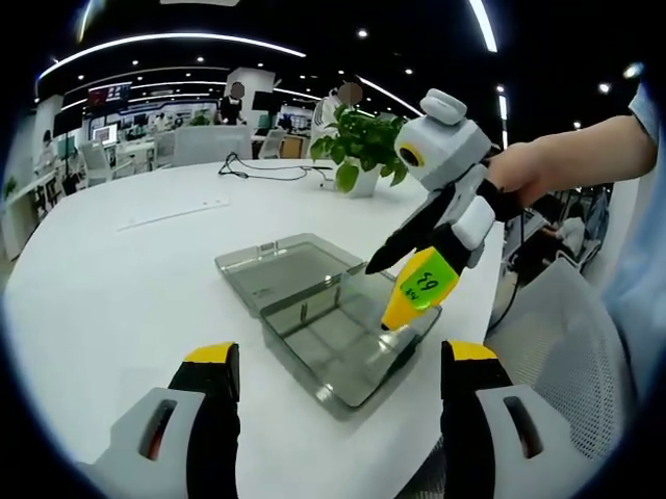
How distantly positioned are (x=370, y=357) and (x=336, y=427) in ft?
0.29

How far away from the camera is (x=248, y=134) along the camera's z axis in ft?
3.50

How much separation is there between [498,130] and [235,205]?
581.5cm

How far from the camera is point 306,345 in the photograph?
209 millimetres

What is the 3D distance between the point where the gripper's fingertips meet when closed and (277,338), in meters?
0.07

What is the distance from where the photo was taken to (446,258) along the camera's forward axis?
0.364ft

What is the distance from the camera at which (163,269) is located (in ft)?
0.80

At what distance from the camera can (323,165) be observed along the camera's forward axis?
1138 millimetres

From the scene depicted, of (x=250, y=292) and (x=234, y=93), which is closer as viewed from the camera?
(x=250, y=292)

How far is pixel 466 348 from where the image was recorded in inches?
3.54

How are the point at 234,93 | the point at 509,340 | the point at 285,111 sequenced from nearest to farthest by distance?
the point at 509,340, the point at 234,93, the point at 285,111

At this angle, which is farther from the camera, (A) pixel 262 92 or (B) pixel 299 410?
(A) pixel 262 92

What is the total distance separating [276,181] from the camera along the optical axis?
728mm

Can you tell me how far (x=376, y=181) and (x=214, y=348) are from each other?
0.74m

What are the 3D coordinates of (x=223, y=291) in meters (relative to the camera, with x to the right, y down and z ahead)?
(-0.146, 0.055, 0.246)

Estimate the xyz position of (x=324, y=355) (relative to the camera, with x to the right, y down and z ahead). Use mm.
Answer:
(-15, 108, 203)

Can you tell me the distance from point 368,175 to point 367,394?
65.1cm

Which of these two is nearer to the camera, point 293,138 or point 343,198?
point 343,198

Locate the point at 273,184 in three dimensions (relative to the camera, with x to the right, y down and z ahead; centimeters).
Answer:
(-21.9, -21.2, 69.1)

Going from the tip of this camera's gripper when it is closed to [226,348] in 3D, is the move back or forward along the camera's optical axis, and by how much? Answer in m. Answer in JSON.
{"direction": "back", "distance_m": 0.030}

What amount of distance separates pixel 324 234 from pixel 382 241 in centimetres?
12.4

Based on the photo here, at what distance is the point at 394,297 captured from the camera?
0.12 meters

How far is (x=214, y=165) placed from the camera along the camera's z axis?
2.783 feet

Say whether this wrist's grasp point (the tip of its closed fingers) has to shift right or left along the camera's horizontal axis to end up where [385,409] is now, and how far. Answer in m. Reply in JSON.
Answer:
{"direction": "right", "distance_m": 0.039}

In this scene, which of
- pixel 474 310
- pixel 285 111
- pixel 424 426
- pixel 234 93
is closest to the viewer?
pixel 424 426

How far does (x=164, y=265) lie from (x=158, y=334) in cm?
13.1

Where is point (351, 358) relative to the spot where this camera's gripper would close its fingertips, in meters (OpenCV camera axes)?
(0.009, 0.055, 0.090)
